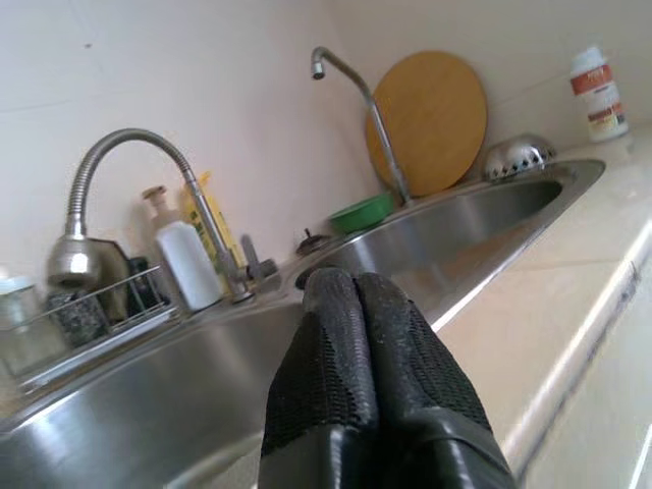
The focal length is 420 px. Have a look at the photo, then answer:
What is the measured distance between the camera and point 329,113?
876 millimetres

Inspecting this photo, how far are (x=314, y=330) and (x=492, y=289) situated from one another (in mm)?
193

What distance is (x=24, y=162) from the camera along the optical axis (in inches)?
21.43

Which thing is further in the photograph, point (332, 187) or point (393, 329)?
point (332, 187)

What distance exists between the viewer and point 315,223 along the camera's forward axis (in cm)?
81.7

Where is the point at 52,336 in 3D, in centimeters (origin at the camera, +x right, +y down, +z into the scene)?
(-33.3, 11.4, 49.9)

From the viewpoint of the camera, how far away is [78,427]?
1.464 ft

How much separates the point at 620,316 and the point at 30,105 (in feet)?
2.260

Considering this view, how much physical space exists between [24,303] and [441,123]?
0.741 meters

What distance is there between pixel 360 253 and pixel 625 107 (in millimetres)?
470

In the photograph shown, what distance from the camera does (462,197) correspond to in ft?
2.366

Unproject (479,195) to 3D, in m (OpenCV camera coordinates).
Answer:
(0.256, -0.081, 0.702)

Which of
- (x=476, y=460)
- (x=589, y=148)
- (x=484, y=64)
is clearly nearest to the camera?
(x=476, y=460)

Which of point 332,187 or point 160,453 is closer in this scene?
point 160,453

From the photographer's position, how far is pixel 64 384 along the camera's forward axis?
1.546 feet

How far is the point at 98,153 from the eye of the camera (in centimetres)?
43.7

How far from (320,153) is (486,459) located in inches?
32.24

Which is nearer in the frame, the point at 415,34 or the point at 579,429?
the point at 579,429

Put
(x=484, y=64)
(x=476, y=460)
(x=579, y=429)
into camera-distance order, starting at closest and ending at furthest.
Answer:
(x=476, y=460) < (x=579, y=429) < (x=484, y=64)

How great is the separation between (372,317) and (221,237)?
0.525 m

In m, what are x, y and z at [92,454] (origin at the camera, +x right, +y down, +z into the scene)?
(-0.252, 0.227, 0.441)

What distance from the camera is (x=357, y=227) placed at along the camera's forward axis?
775 mm

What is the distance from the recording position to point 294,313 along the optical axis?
0.465 metres
